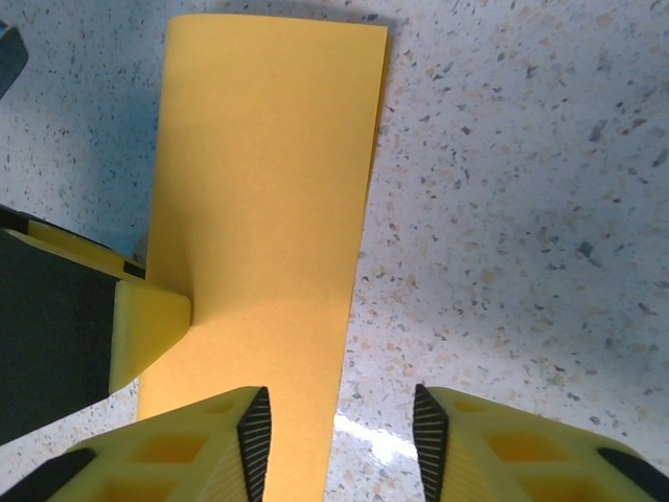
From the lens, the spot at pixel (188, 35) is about sixteen centimetres away.
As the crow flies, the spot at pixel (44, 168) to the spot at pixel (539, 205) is twenty-six centimetres.
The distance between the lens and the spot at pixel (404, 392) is fourteen centimetres.
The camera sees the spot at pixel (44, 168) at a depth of twenty-four centimetres.
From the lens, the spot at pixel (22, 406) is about eleven centimetres away.
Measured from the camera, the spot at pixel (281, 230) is fifteen centimetres away.
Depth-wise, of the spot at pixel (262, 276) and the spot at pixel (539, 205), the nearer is the spot at pixel (539, 205).
